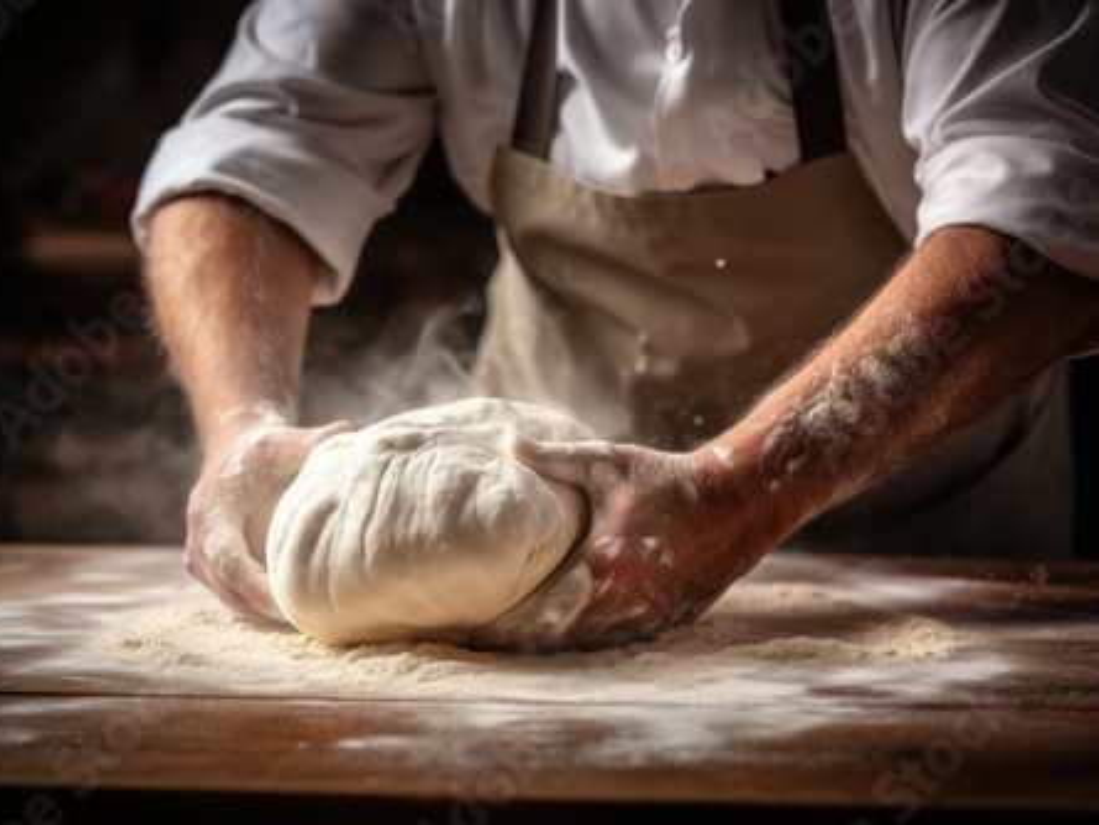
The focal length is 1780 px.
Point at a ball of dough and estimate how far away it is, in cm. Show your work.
Location: (421, 524)
Opposite edges: (272, 586), (593, 435)
Apparent size = sqrt((593 - 272)^2 + (586 - 435)^2) = 355 px
Real size ≈ 21.0 cm
Distance from the camera = focal length * real size / apparent size = 1780 * 21.0 / 355 = 105.3 cm
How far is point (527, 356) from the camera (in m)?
1.53
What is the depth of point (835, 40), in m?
1.28
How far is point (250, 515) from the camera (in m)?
1.17
